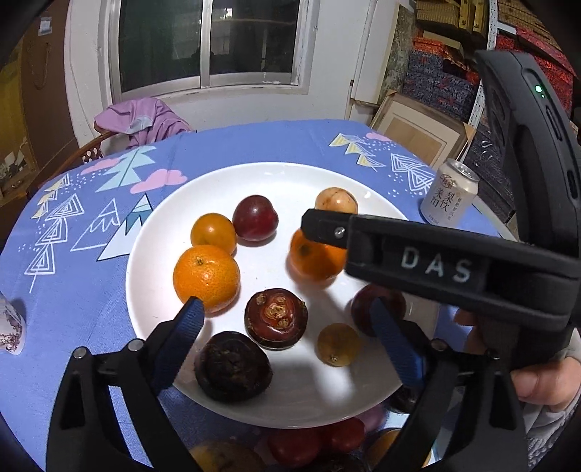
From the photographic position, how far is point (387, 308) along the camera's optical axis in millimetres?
90

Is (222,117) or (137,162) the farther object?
(222,117)

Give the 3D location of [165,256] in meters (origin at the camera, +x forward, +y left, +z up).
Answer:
(0.170, 0.103, -0.014)

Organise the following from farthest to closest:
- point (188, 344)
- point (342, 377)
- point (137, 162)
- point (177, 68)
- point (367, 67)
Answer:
point (367, 67) > point (177, 68) > point (137, 162) > point (342, 377) > point (188, 344)

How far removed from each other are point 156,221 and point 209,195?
0.216ft

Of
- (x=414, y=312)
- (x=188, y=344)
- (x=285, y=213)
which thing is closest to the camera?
(x=188, y=344)

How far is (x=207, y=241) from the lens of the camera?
159 millimetres

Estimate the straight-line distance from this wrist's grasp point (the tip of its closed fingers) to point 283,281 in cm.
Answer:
4.8

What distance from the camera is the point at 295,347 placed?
14.1 cm

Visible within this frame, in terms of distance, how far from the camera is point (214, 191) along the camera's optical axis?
223 mm

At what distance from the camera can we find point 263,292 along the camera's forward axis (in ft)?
0.472

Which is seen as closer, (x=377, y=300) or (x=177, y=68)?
(x=377, y=300)

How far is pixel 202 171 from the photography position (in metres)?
0.289

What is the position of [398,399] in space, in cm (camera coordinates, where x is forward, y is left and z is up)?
(10.4, -7.3, -10.6)

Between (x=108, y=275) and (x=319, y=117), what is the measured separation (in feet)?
4.521

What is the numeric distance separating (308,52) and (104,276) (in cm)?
138.6

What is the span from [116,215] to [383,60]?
1.565m

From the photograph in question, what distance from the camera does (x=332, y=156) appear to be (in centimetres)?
35.8

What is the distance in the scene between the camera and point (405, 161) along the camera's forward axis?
1.256ft

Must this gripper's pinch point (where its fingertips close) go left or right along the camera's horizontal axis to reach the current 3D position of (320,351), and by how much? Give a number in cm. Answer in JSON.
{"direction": "right", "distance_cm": 2.1}

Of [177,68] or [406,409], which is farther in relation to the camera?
[177,68]

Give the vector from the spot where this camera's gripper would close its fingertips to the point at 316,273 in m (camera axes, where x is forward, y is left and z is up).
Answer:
(0.022, -0.021, 0.011)

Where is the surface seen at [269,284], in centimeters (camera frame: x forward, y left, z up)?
(17.5, 1.4, -3.6)

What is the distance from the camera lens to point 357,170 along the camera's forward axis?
33.5 centimetres

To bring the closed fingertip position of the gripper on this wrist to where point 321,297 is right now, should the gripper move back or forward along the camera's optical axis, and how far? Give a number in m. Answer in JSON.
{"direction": "forward", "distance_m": 0.041}

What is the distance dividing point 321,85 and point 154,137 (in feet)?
3.168

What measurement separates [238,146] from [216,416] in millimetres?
363
